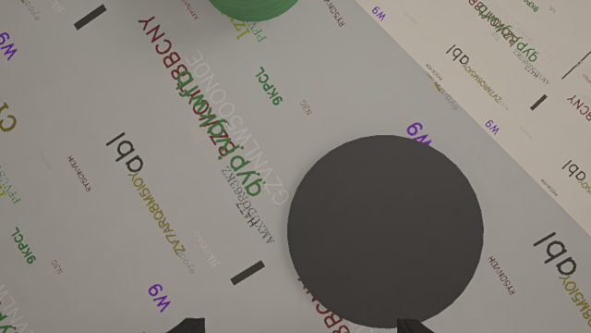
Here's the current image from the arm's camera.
How far is the coaster seen at [385, 231] to the spot at [311, 65], in cm? Digits only.
Answer: 8.8
depth from camera for the coaster seen at [385, 231]
[cm] Digits only.
Answer: 17.6
What depth does the camera see the spot at [537, 153] at, in cm? Digits only.
Answer: 17.4
